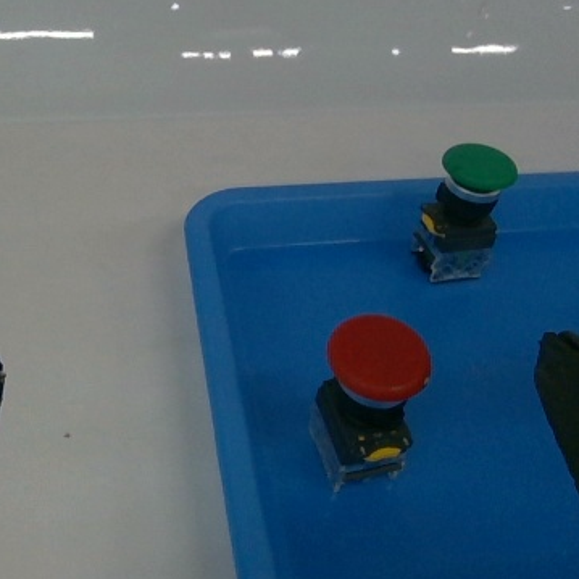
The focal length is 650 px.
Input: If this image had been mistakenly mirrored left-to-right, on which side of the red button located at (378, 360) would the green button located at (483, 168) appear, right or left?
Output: left
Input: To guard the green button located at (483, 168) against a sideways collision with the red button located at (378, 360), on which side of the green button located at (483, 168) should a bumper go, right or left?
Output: left
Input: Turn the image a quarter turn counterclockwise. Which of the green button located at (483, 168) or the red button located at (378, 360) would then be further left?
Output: the green button
